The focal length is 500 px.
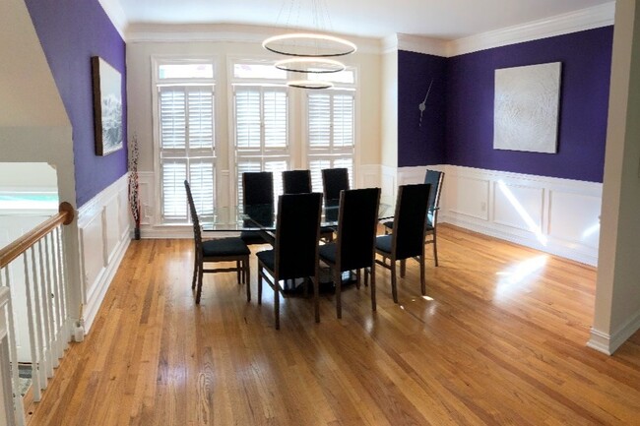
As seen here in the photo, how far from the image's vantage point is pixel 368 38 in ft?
22.9

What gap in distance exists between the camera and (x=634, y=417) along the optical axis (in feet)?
8.47

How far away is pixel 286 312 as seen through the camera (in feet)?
13.3

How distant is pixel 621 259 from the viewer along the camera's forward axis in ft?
11.0

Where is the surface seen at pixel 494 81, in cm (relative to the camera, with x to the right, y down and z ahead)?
(227, -171, 648)

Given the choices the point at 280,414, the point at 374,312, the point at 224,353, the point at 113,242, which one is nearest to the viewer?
the point at 280,414

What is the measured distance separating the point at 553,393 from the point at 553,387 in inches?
2.8

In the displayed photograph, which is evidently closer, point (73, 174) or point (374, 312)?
point (73, 174)

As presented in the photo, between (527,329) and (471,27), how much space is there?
4.02 metres

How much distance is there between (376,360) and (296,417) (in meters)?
0.80

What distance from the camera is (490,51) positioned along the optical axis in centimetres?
652

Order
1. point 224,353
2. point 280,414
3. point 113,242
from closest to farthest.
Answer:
1. point 280,414
2. point 224,353
3. point 113,242

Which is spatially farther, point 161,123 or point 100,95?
point 161,123

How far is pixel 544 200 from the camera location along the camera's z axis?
5.92 metres

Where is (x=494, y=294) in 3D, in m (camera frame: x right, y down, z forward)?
(1.55, 0.72, 4.43)

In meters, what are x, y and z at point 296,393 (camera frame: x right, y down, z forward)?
(-0.13, 1.02, 2.83)

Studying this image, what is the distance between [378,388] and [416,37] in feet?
17.5

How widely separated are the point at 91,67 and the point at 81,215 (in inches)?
52.0

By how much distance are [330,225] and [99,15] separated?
2.82 metres

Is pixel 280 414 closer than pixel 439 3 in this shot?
Yes

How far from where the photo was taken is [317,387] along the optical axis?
2.89 m

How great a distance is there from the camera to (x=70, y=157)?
10.9 feet

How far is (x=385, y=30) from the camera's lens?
6.45 meters
